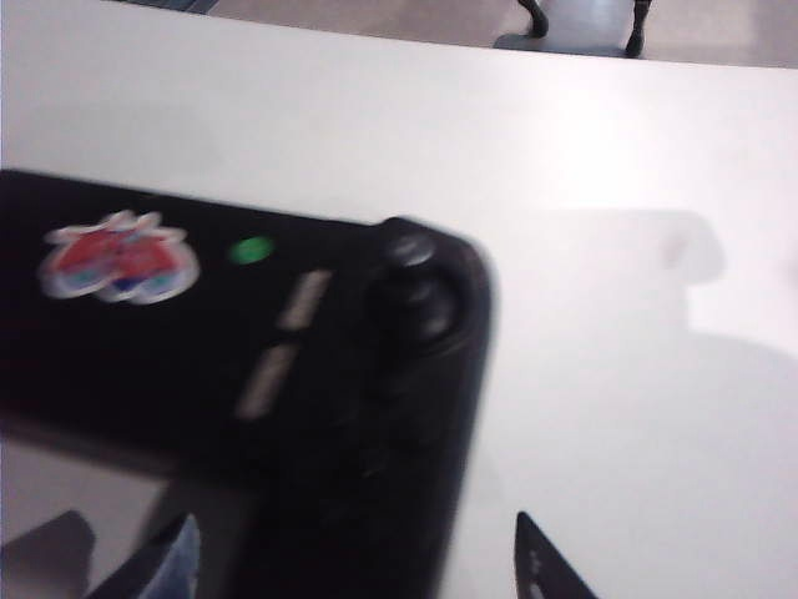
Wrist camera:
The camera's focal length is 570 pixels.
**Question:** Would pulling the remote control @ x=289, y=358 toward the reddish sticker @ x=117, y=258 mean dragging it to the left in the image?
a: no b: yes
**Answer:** b

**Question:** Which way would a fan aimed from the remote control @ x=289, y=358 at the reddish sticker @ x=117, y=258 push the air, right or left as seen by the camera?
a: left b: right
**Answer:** a

